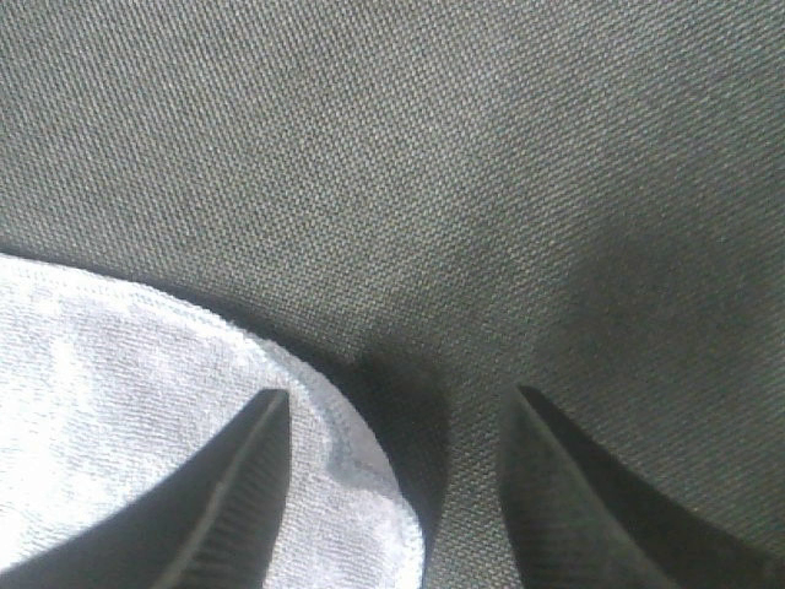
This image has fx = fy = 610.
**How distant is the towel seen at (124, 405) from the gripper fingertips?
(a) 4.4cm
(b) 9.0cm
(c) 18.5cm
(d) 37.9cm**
b

